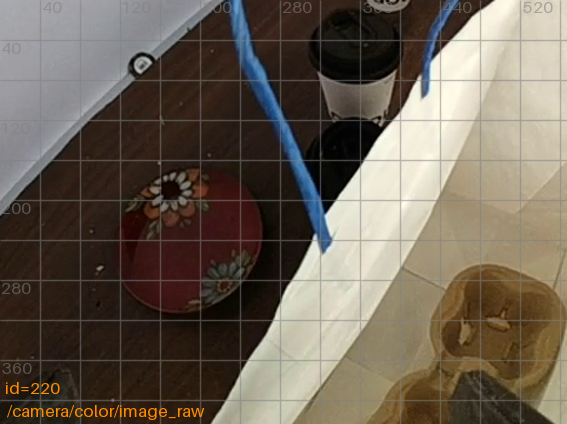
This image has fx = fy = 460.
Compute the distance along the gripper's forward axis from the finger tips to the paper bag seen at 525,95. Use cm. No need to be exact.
17 cm.
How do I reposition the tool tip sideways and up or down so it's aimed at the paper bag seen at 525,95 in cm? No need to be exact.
Right by 15 cm and up by 2 cm.
